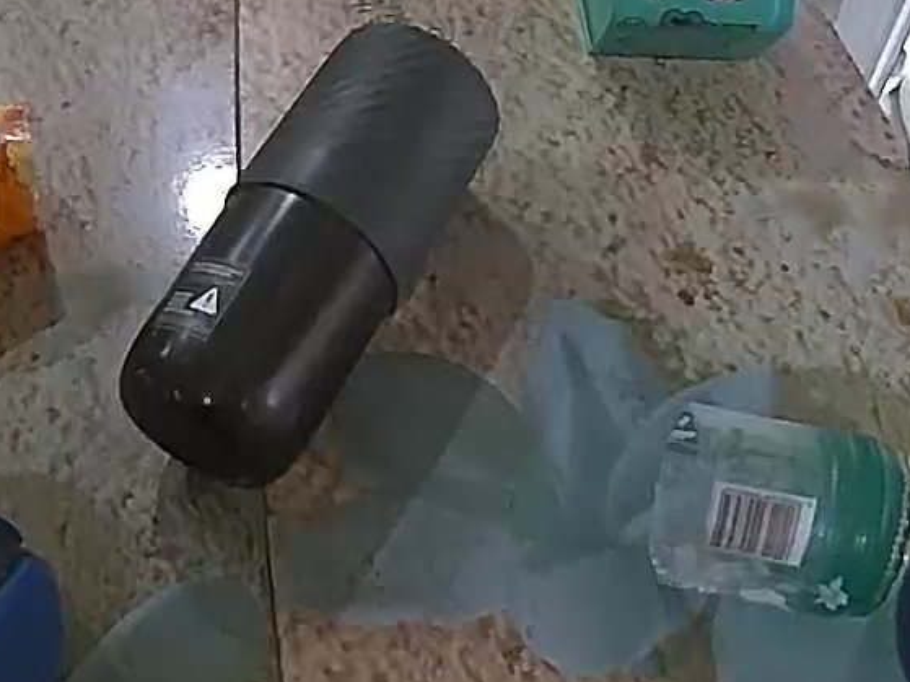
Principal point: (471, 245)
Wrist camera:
### Identify the black flask and give its position relative to the camera as x, y, z in inches, using the axes x right, y up, z forward.
(-2.1, 0.4, 13.2)

